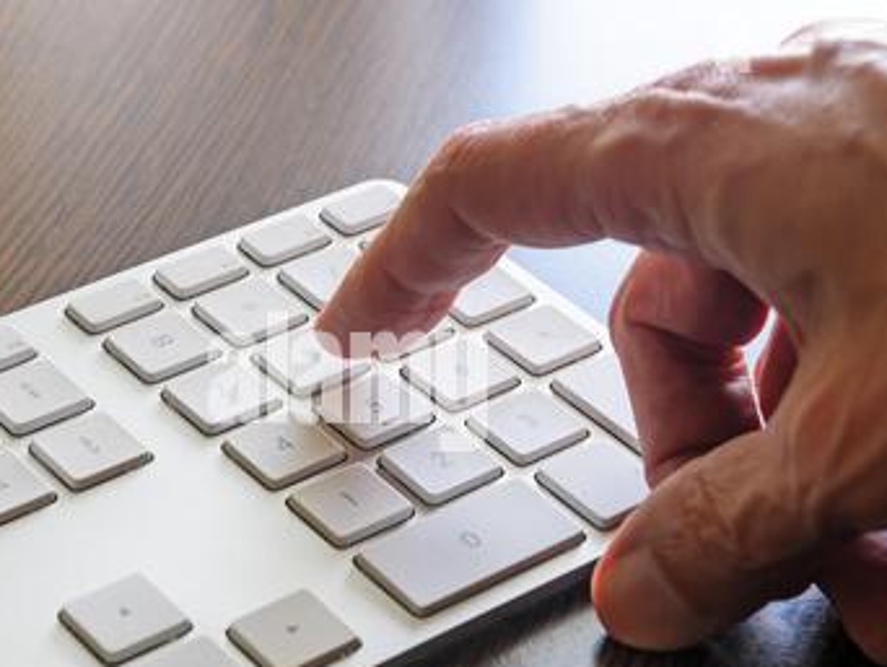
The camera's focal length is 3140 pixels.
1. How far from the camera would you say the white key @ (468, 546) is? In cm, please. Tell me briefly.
Relative to the camera, the white key @ (468, 546) sits at a depth of 47.1 cm.
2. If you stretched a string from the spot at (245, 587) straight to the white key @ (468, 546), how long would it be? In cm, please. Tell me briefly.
The spot at (245, 587) and the white key @ (468, 546) sit about 3.5 cm from each other.
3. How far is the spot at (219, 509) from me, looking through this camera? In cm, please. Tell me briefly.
The camera sees the spot at (219, 509) at a depth of 48.0 cm.
